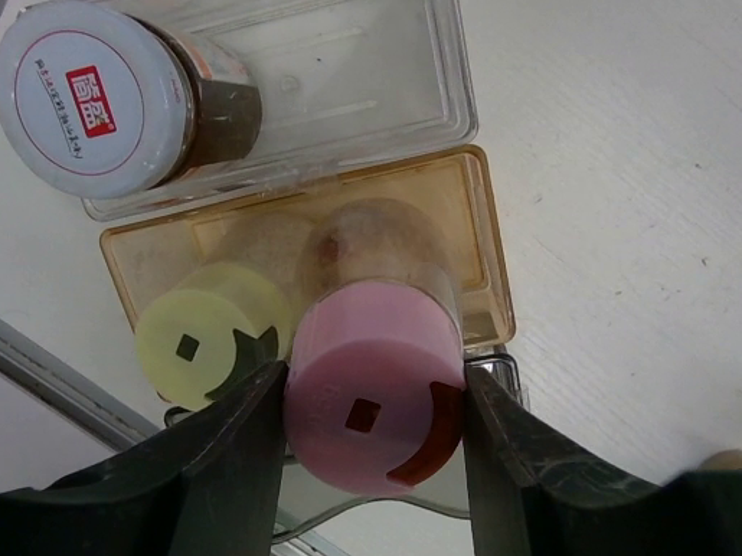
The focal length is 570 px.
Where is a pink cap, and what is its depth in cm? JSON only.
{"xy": [376, 376], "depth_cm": 13.2}
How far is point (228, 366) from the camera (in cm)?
19.5
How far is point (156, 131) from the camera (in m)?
0.182
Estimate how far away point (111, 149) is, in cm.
18.4
